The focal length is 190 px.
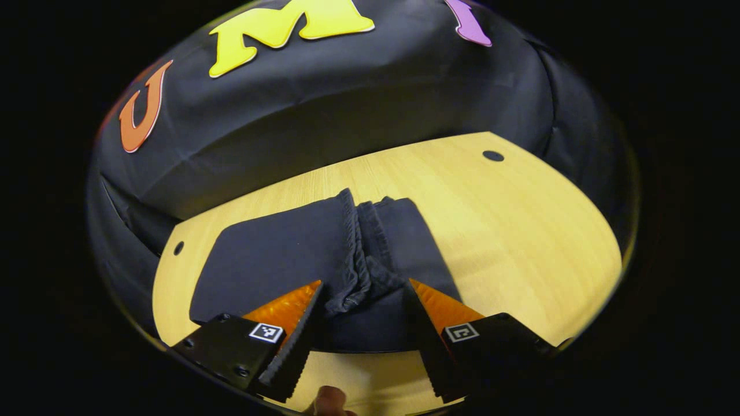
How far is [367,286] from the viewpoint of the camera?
0.526 ft

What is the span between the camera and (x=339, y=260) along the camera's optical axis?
0.666 ft

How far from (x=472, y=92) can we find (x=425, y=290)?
50.2 cm

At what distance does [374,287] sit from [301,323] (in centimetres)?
9.1

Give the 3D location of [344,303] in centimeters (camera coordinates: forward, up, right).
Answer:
(14.4, -9.1, -2.1)

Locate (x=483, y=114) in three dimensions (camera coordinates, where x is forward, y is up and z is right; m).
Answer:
(0.357, 0.297, 0.307)

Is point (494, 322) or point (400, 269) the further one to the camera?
point (400, 269)

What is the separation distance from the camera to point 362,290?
6.15 inches

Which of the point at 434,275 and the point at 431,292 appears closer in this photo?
the point at 431,292

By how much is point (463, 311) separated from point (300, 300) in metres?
0.11

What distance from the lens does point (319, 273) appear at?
0.19 metres

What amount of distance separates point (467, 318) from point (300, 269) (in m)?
0.19

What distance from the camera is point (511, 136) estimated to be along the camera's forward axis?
38.4cm

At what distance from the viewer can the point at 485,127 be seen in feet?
1.27

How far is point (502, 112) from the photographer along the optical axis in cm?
33.5

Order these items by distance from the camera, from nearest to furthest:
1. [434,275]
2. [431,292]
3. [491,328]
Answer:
[491,328]
[431,292]
[434,275]

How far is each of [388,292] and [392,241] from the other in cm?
7.1

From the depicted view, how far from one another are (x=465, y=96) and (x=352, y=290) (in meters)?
0.51

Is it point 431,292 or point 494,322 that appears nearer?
point 494,322

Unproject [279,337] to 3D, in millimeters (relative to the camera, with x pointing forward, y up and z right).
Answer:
(61, -68, -42)

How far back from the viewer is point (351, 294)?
15.4 cm

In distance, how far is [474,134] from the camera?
0.41m

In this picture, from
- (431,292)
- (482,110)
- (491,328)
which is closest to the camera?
(491,328)
